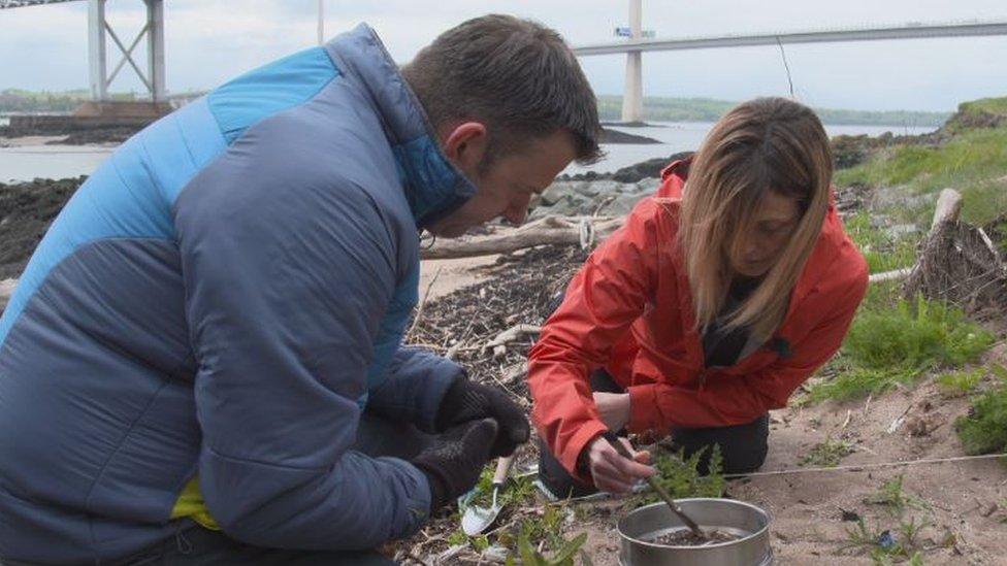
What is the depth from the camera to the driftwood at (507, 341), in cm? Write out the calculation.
Opposite edges: (482, 348), (541, 330)
Real size across the line of sight ≈ 29.1 cm
Size in the image = √((541 - 482)² + (348 - 330)²) = 62 px
Focal length ≈ 1230 px
Distance = focal length · real size / size in the image = 1230 · 29.1 / 62 = 577.3 cm
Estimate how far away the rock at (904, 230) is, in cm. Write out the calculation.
Opposite edges: (886, 233), (917, 228)
Real size across the line of sight ≈ 17.2 cm
Size in the image = √((917 - 886)² + (233 - 228)²) = 31 px
Distance = focal length · real size / size in the image = 1230 · 17.2 / 31 = 682.5 cm
